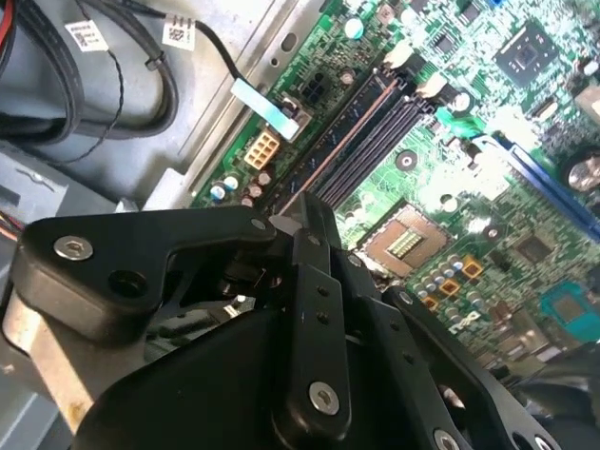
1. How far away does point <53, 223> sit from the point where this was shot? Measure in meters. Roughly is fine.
0.07
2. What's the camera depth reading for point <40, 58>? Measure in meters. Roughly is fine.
0.19
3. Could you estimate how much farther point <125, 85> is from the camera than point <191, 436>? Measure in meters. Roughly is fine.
0.14
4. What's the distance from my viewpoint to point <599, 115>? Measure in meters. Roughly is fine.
0.18
